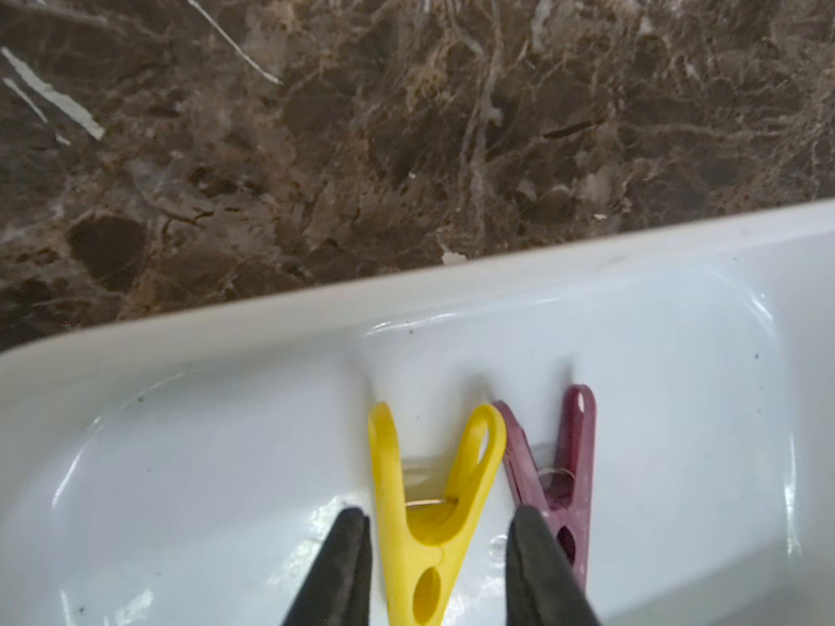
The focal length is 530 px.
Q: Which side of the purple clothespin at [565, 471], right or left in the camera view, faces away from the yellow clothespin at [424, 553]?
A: Right
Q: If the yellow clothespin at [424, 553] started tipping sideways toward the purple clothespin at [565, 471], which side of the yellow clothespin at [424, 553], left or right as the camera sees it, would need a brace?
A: Right
